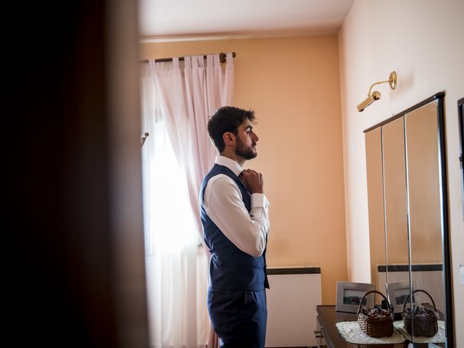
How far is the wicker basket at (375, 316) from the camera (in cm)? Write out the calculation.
Endpoints: (375, 289), (375, 338)
True span ≈ 22.2 cm
Span in pixels = 338 - 289 = 49 px
Focal length ≈ 400 px
Depth = focal length × true span / span in pixels = 400 × 22.2 / 49 = 181.2 cm
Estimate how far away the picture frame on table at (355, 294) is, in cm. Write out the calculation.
Endpoints: (335, 297), (374, 297)
True span ≈ 23.1 cm
Span in pixels = 374 - 335 = 39 px
Depth = focal length × true span / span in pixels = 400 × 23.1 / 39 = 236.9 cm
